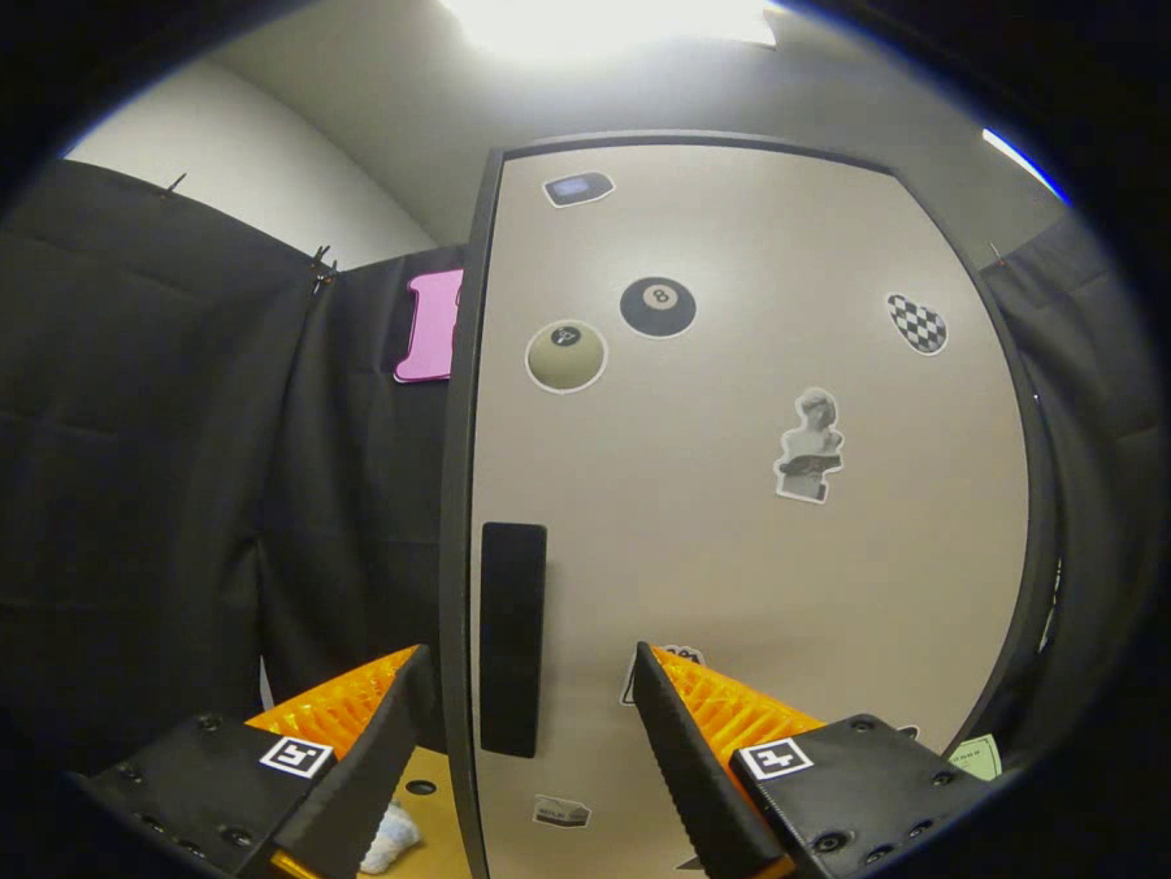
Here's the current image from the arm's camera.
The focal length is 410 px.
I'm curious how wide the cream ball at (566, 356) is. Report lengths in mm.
46 millimeters.
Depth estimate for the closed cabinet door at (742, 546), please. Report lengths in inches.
7.3 inches.
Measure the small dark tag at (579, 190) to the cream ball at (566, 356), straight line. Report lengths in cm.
16.6 centimeters.
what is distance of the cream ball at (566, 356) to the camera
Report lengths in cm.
22.4 centimeters.
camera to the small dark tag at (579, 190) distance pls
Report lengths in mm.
237 millimeters.
